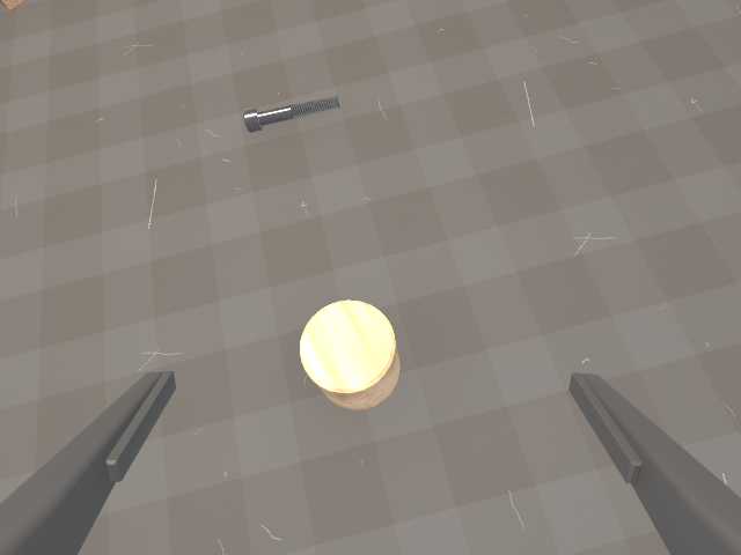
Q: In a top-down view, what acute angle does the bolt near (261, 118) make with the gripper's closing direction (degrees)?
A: 11°
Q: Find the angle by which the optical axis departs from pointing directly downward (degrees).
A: 25°
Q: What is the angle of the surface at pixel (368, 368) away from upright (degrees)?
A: 90°
